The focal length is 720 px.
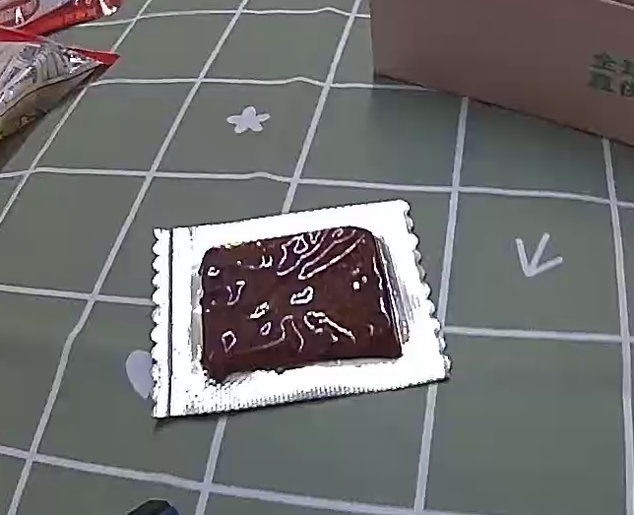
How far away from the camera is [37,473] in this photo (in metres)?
0.16

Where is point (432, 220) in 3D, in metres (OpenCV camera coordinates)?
(0.032, -0.011, 0.202)

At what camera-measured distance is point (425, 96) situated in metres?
0.24

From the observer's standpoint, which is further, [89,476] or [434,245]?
[434,245]

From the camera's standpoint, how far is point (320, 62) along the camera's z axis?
260 millimetres

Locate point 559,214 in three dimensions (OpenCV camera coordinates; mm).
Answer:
(68, -13, 199)

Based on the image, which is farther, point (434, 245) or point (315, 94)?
point (315, 94)

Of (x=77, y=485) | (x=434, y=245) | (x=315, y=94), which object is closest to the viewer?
(x=77, y=485)

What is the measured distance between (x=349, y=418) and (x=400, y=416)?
0.01 meters

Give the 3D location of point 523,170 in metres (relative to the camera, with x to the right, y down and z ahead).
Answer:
(0.060, -0.026, 0.211)

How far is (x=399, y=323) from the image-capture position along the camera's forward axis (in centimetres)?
18.0

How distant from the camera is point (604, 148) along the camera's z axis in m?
0.22

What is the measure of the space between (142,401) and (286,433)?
3.8 centimetres

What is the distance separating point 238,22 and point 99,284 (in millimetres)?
136

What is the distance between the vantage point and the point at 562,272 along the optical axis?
0.18 metres

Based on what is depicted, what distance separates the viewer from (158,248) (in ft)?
0.68

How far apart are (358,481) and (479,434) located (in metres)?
0.03

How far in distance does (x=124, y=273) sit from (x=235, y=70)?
97 millimetres

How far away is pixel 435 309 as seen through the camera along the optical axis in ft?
0.60

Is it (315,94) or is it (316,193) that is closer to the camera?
(316,193)

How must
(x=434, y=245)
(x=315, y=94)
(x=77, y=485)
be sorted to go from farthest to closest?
(x=315, y=94), (x=434, y=245), (x=77, y=485)

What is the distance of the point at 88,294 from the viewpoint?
19.9 centimetres

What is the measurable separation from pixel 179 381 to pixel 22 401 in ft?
0.14
